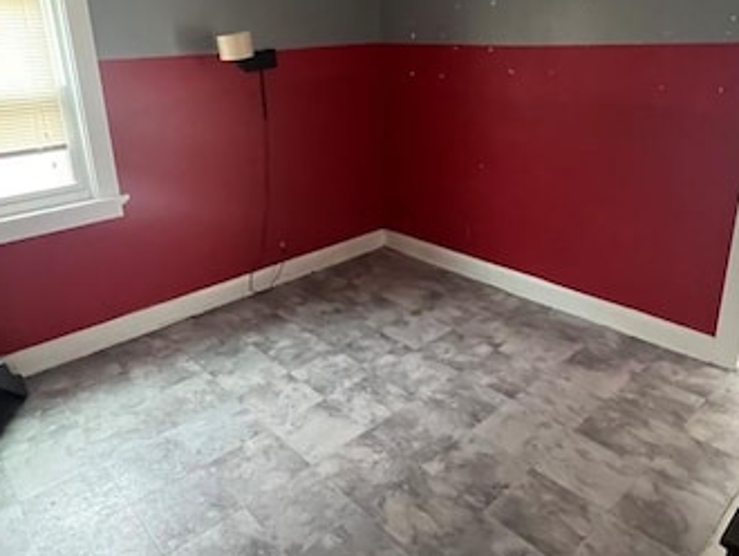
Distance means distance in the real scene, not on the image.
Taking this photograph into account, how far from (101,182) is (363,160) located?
1.76 metres

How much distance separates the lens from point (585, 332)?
120 inches

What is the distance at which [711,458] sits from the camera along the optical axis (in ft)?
7.20

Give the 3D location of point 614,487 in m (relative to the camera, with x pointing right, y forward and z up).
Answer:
(0.87, 2.09, -0.72)

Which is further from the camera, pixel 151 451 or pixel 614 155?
pixel 614 155

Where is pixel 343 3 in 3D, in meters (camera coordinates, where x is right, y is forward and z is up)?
(-0.17, 3.33, 1.76)

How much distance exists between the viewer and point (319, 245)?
12.5ft

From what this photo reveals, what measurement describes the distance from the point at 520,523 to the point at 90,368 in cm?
211

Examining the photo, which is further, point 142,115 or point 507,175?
point 507,175

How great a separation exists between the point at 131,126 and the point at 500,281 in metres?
2.33

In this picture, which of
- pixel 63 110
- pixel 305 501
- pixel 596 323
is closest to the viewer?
pixel 305 501

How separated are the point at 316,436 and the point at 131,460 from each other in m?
0.73

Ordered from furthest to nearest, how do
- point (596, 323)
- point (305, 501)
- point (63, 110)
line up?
point (596, 323), point (63, 110), point (305, 501)

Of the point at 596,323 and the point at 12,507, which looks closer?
the point at 12,507

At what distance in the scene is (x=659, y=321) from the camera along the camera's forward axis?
2.87 m

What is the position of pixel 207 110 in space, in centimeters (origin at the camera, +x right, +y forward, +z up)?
(-90, 296, 94)

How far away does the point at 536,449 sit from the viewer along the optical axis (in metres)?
2.27

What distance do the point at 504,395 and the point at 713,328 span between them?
107cm

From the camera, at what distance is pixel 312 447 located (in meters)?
2.31

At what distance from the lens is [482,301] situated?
3.40 meters

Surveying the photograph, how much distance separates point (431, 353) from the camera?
9.54 ft

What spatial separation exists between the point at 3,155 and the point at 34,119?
21cm

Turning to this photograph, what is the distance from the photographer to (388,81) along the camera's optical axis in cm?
370
